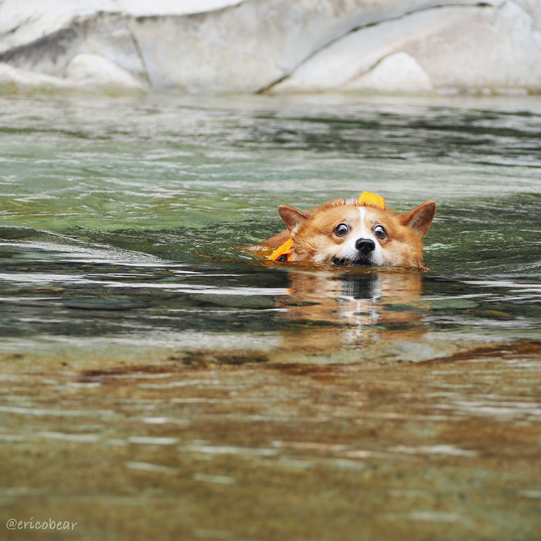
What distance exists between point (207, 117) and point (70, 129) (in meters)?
3.14

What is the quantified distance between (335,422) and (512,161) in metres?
9.22

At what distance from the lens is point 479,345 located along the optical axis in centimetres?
314

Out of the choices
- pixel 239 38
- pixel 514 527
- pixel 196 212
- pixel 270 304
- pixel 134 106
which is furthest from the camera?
pixel 239 38

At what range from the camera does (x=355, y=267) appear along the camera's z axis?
17.4 ft

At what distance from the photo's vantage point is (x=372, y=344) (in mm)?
3092

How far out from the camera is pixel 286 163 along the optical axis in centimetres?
1031

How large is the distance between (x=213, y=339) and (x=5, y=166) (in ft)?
21.5

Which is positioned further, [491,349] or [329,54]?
[329,54]

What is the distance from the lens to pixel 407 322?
3568mm

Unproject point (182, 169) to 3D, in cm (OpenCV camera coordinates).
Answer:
(-93, -107, 959)

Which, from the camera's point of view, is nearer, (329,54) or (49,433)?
(49,433)

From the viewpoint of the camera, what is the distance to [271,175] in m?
9.48

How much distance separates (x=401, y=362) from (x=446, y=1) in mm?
20495

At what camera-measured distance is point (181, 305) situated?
12.4ft

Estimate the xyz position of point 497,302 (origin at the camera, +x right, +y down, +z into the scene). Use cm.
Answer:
(104, 15, 412)

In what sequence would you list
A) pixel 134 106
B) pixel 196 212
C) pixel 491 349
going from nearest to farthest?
pixel 491 349 < pixel 196 212 < pixel 134 106

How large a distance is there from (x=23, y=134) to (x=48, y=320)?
8875mm

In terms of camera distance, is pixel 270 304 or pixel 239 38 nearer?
pixel 270 304

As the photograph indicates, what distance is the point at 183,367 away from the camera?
2703 millimetres

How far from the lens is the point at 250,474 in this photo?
1866 mm

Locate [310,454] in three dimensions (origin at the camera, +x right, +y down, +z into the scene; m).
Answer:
(0.09, 0.40, 1.98)

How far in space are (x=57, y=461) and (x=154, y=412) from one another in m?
0.39
